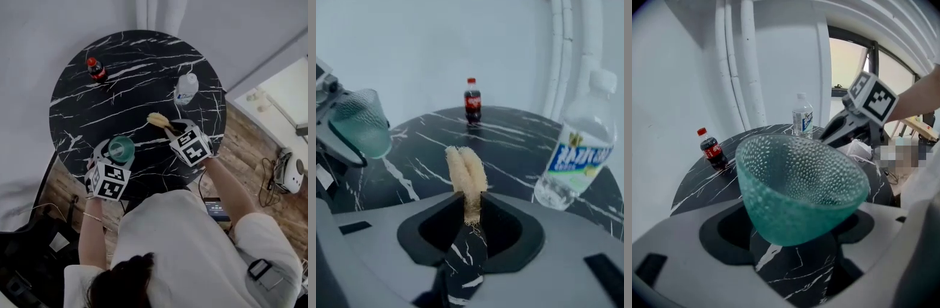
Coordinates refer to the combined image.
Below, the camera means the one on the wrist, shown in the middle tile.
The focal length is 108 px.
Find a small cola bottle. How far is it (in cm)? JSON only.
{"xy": [471, 101], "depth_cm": 36.1}
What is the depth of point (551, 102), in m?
0.489
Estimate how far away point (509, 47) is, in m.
0.577
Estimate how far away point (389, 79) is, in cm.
57.7
